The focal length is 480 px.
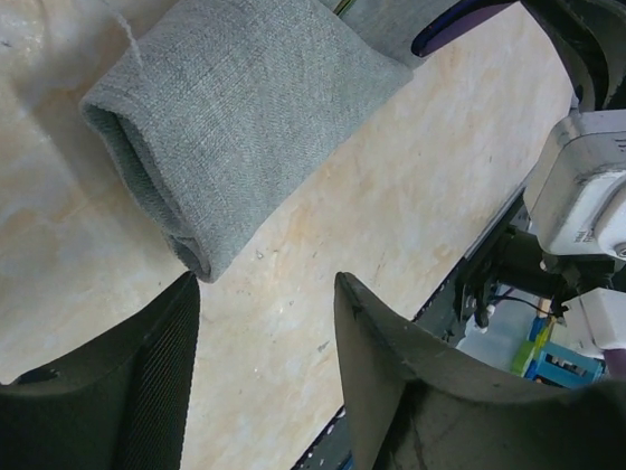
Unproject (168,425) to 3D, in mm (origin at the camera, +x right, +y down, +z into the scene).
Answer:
(-30, 40, 98)

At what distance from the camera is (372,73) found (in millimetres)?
194

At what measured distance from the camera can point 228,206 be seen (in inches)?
6.05

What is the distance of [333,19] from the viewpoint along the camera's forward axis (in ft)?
0.548

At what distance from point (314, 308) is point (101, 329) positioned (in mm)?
141

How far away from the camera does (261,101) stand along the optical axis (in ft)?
0.499

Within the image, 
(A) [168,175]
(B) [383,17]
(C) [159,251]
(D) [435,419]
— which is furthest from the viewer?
(B) [383,17]

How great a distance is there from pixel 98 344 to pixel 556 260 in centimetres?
14.0

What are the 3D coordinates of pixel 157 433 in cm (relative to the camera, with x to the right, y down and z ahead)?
(-2.9, 3.7, 8.9)

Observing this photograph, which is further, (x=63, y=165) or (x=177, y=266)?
(x=177, y=266)

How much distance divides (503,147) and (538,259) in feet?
0.410

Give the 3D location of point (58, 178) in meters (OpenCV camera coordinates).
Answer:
(-0.075, -0.017, 0.135)

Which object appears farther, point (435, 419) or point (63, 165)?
point (63, 165)

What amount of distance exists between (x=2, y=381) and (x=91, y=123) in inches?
3.33

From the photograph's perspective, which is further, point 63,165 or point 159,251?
point 159,251

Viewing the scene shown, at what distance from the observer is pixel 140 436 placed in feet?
0.253

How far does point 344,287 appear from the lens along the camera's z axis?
13.5 centimetres

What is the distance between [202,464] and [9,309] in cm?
14.5

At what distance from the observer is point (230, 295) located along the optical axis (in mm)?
217

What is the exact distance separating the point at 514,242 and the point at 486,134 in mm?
153

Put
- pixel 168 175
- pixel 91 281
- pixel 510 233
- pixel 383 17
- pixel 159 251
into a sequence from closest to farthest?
pixel 168 175, pixel 91 281, pixel 159 251, pixel 383 17, pixel 510 233

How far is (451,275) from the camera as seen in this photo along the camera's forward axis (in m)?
0.472

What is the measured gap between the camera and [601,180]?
0.136 metres
